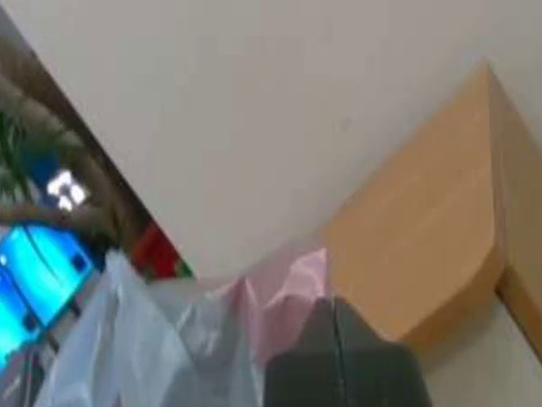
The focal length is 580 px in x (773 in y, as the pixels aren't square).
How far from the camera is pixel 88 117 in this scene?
2.547ft

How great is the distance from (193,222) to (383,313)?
444 mm

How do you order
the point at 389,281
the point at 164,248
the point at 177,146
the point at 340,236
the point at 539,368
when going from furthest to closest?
the point at 164,248
the point at 177,146
the point at 340,236
the point at 389,281
the point at 539,368

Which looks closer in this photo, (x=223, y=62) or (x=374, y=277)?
(x=374, y=277)

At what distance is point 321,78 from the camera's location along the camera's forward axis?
2.194 feet

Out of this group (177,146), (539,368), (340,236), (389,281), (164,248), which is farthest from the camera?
(164,248)

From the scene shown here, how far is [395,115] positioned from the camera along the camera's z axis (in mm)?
655

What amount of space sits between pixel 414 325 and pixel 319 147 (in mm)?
388

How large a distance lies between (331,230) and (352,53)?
147mm

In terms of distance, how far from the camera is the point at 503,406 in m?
0.332

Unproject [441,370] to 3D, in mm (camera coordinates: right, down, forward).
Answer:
(100, 74, 337)

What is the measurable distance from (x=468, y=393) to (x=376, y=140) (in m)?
0.360

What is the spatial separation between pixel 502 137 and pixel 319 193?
0.922 feet

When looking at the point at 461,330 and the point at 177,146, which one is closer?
the point at 461,330

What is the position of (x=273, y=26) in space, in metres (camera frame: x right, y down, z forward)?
(0.004, -0.146, 0.669)

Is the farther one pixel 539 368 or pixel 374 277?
pixel 374 277

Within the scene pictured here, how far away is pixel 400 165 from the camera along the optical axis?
0.594 metres

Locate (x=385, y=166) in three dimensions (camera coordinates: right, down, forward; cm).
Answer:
(12.7, -3.0, 65.1)

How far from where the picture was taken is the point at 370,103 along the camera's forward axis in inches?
25.99

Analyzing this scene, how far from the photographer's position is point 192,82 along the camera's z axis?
2.352ft

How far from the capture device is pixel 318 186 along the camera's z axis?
0.707 m

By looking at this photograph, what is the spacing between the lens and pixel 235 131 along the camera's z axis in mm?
718

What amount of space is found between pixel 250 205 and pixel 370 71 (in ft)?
0.648
